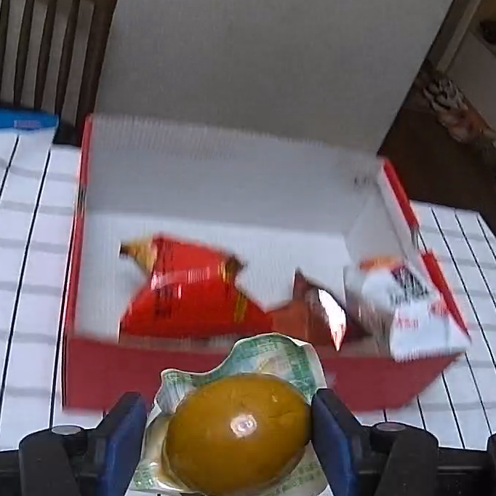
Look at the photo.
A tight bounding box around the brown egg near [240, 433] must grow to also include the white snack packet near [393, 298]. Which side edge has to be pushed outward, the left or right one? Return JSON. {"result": "right"}
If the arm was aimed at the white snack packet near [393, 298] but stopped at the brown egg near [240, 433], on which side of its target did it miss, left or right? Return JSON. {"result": "left"}
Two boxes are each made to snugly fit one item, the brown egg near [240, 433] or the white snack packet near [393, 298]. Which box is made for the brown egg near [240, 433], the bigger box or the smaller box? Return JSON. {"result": "the smaller box"}
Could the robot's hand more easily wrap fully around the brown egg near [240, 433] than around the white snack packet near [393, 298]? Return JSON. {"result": "yes"}
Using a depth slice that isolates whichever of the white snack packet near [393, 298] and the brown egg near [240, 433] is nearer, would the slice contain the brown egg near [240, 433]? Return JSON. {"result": "yes"}
